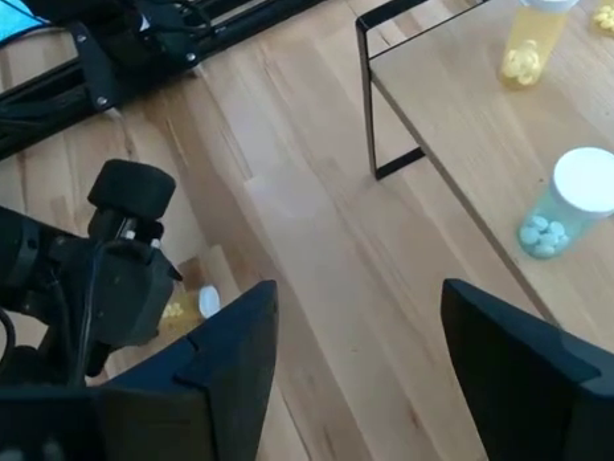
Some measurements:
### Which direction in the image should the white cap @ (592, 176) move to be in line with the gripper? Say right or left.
left

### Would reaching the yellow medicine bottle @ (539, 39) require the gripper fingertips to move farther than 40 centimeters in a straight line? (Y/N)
N.

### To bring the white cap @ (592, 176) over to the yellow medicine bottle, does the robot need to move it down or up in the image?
up

